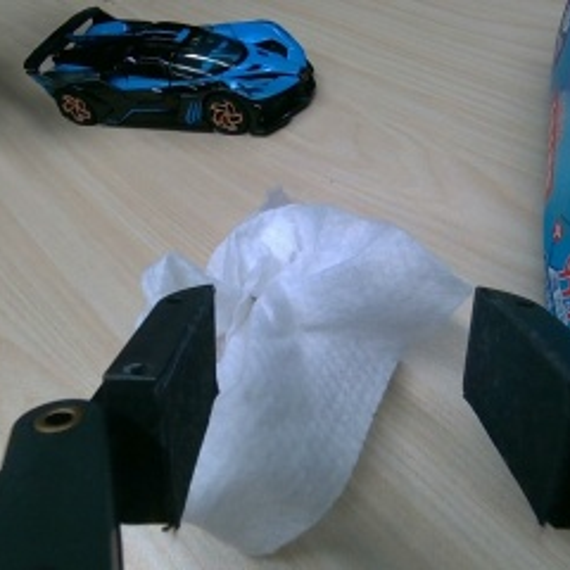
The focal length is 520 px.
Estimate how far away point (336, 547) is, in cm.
13.4
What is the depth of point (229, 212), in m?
0.221
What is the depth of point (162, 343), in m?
0.076
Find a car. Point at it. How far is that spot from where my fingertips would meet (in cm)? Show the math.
Where the fingertips would meet: pixel (332, 315), depth: about 11.2 cm
Car: pixel (217, 77), depth: about 24.8 cm
Ahead = object depth - fingertip depth = 24.8 - 11.2 = 13.6 cm
Right of the fingertips: about -4.5 cm
Down from the fingertips: about -10.7 cm
Distance = sqrt(ahead^2 + right^2 + down^2) = sqrt(13.6^2 + (-4.5)^2 + (-10.7)^2) = 17.9 cm
